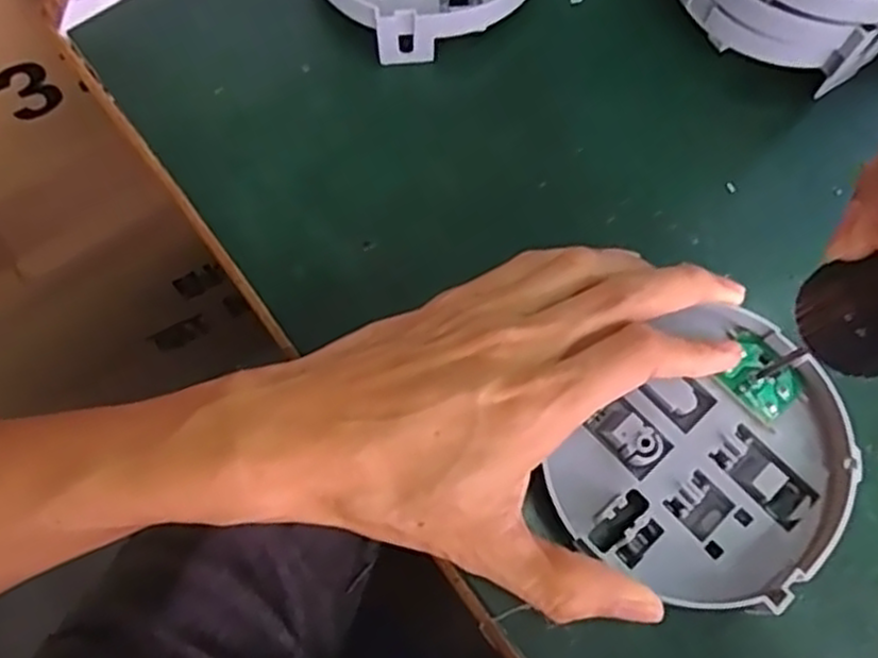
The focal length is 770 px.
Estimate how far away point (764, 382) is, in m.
0.277
